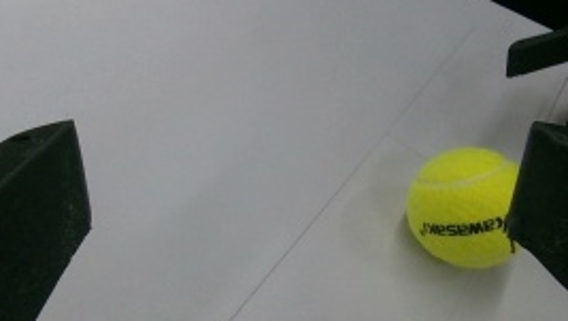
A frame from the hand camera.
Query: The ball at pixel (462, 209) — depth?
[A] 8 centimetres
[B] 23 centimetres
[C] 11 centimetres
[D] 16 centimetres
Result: B
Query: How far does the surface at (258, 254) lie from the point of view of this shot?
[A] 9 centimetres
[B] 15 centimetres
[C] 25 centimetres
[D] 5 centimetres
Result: C
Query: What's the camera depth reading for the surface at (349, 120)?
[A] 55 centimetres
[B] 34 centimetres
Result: B
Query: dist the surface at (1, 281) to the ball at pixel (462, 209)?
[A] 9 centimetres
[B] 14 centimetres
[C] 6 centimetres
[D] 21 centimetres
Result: D
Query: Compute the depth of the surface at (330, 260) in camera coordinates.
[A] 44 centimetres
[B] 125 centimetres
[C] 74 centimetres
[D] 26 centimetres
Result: D
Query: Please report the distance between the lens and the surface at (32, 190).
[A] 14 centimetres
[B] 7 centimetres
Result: B
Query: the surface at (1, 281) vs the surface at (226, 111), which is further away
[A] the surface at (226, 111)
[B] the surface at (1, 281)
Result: A
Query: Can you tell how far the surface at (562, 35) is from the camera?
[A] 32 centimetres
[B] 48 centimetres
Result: A
